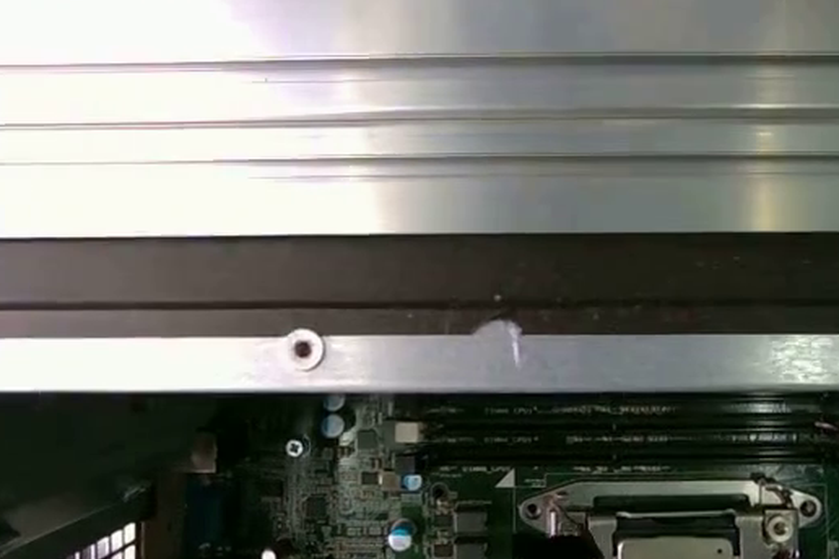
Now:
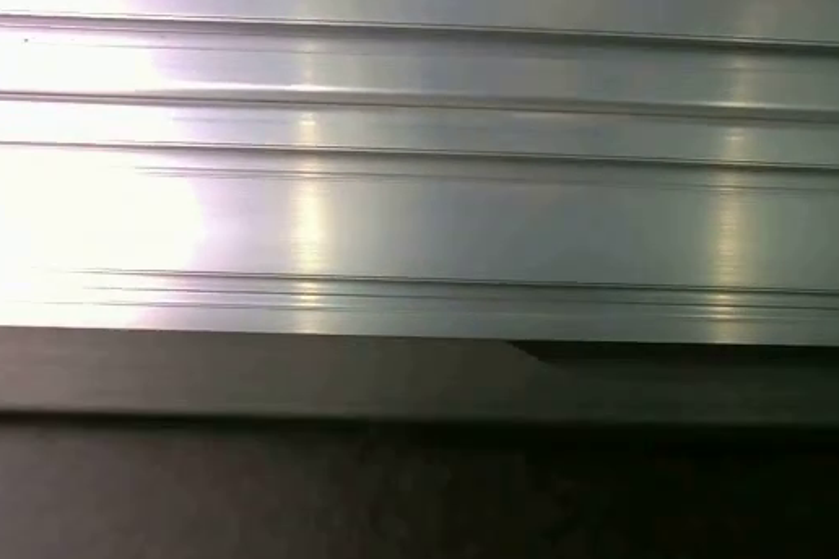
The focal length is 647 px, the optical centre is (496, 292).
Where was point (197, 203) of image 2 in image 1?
[410, 202]
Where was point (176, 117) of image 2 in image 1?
[391, 135]
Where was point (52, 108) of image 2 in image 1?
[294, 131]
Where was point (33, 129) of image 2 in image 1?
[279, 149]
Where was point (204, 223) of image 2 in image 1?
[415, 218]
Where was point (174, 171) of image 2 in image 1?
[390, 177]
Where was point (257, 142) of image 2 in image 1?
[457, 152]
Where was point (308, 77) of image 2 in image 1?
[495, 98]
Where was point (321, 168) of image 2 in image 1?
[506, 170]
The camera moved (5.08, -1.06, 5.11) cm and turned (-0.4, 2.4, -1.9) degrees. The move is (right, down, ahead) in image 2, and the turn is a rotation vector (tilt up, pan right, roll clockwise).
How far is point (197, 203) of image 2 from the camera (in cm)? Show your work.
In image 1: (410, 202)
Lens distortion: small
Corrected for the turn = (410, 202) rotated by (0.4, -2.4, 1.9) degrees = (385, 194)
Shift in x = 385 - 197 = 188 px
Pixels from centre = 385 - 496 = -111 px
Depth = (focal length * move right - pixels from centre * move ahead) / shift = (647 * 5.08 - (-111) * 5.11) / 188 = (3286.76 - (-567.21)) / 188 = 3853.97 / 188 = 20.5 cm
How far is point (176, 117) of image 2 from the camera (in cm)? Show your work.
In image 1: (391, 135)
Lens distortion: small
Corrected for the turn = (391, 135) rotated by (0.4, -2.4, 1.9) degrees = (368, 125)
Shift in x = 368 - 176 = 192 px
Pixels from centre = 368 - 496 = -128 px
Depth = (focal length * move right - pixels from centre * move ahead) / shift = (647 * 5.08 - (-128) * 5.11) / 192 = (3286.76 - (-654.08)) / 192 = 3940.84 / 192 = 20.5 cm
